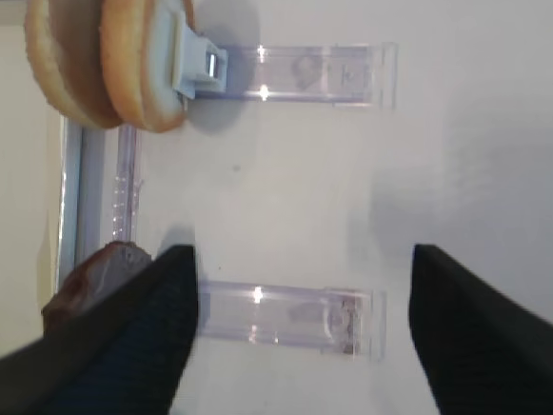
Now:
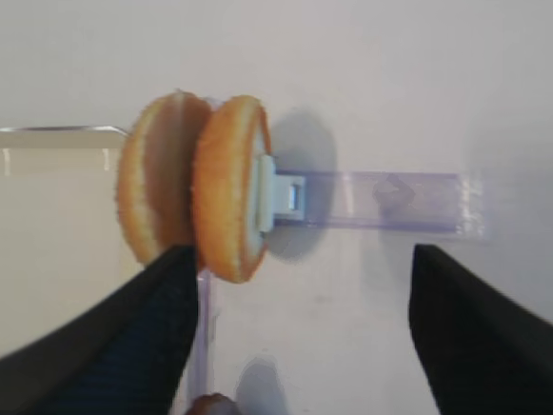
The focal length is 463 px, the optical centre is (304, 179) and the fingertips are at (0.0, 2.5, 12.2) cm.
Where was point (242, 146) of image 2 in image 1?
out of view
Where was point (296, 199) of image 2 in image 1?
[216, 68]
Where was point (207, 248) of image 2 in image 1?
[110, 84]
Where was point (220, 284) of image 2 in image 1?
[143, 153]
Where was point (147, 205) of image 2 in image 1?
[51, 37]
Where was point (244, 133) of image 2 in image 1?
out of view
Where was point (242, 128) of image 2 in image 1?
out of view
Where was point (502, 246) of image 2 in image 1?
[405, 114]
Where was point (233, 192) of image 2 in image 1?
[135, 25]
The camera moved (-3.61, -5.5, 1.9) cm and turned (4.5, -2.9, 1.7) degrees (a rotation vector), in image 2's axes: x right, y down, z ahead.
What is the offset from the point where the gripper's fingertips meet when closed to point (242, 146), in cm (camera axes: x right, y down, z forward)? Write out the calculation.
In image 1: out of view, so can't triangulate
Estimated depth ≈ 20.0 cm
Right of the camera = (x - centre x) · depth / focal length = (242 - 304) · 20.0 / 463 = -2.7 cm
Down from the camera = (y - centre y) · depth / focal length = (146 - 179) · 20.0 / 463 = -1.4 cm
Offset = (right, down, depth) - fingertips = (-2.7, -1.4, 20.0) - (0.0, 2.5, 12.2) = (-2.7, -3.9, 7.8) cm
Would the fingertips close on that exact spot? no
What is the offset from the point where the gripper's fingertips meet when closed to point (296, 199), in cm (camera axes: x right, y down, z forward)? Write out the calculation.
In image 1: (216, 68)
Lens distortion: small
Corrected for the turn = (216, 68) rotated by (-4.5, 2.9, -1.7) degrees = (239, 109)
Parallax in y = 109 - 199 = -90 px
Pixels from centre = 109 - 179 = -70 px
Depth = (focal length · move down - pixels from centre · move ahead) / parallax = (463 · (-5.5) - (-70) · 1.9) / (-90) = (-2546.5 - (-133)) / (-90) = -2413.5 / (-90) = 26.8 cm
Right of the camera = (x - centre x) · depth / focal length = (296 - 304) · 26.8 / 463 = -0.5 cm
Down from the camera = (y - centre y) · depth / focal length = (199 - 179) · 26.8 / 463 = 1.2 cm
Offset = (right, down, depth) - fingertips = (-0.5, 1.2, 26.8) - (0.0, 2.5, 12.2) = (-0.5, -1.3, 14.6) cm
Would the fingertips close on that exact spot? no
